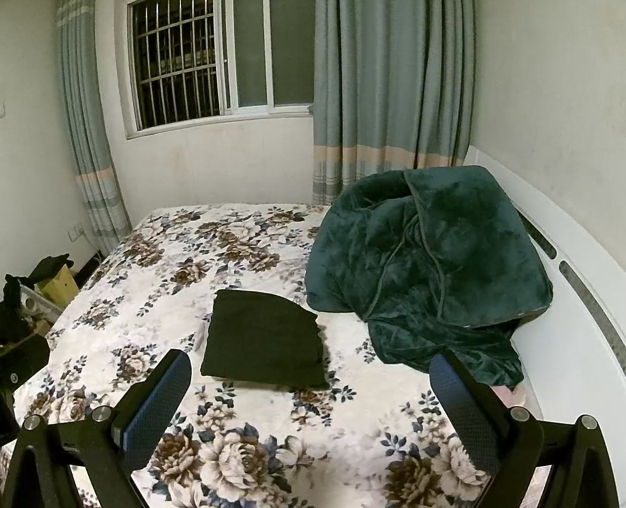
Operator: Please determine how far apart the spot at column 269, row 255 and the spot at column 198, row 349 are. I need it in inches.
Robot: ~20.2 inches
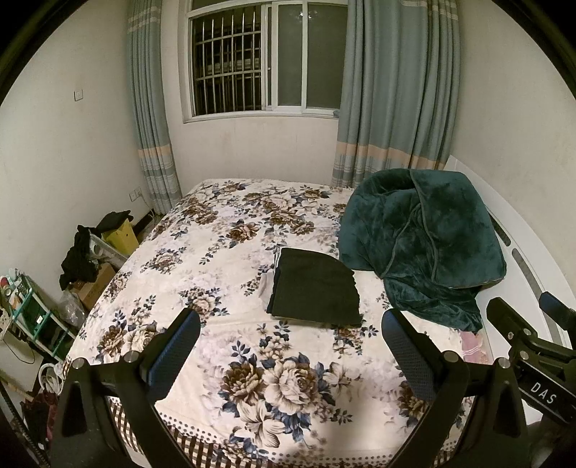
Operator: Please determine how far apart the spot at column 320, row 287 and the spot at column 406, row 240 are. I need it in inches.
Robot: ~18.8 inches
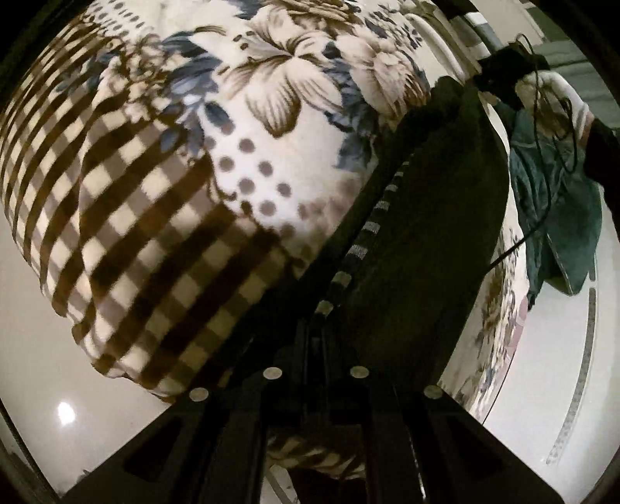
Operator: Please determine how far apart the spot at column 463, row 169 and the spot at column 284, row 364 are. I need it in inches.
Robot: ~10.9 inches
